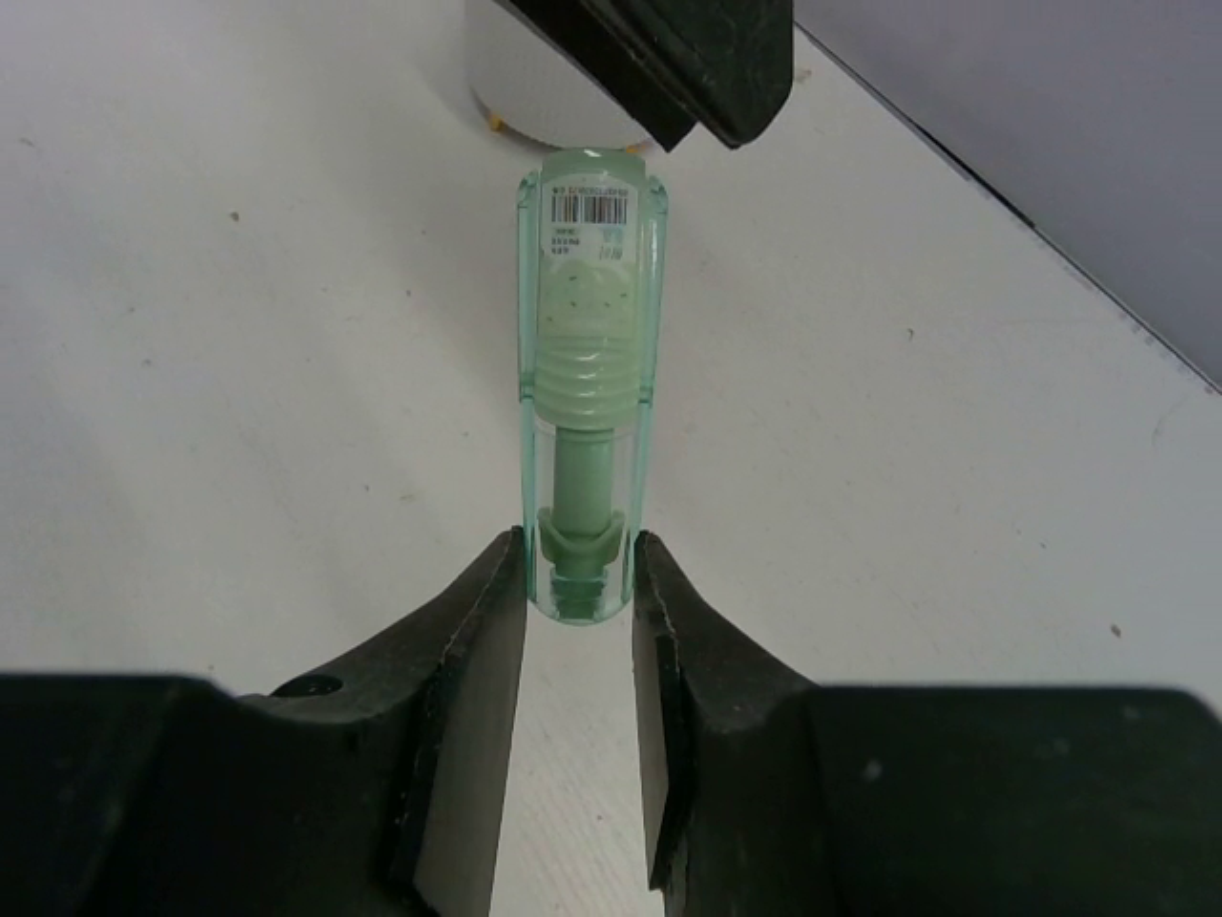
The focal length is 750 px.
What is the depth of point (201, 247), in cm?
39.6
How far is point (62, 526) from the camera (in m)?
0.311
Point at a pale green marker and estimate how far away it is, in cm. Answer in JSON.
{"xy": [592, 211], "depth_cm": 12.9}
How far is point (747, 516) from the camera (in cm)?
38.4
